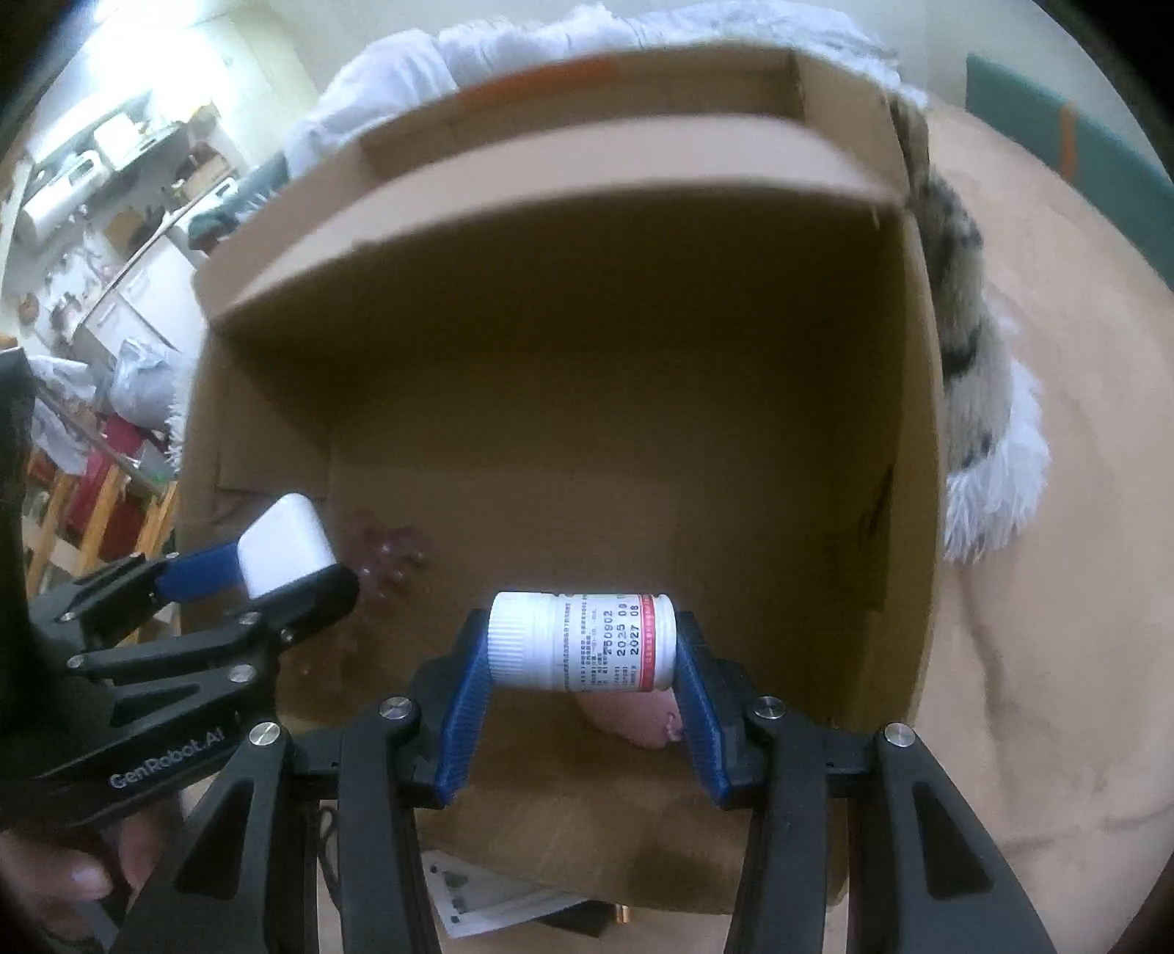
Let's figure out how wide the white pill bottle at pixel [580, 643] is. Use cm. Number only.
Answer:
2.5
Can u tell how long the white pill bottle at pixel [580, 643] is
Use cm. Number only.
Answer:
4.5
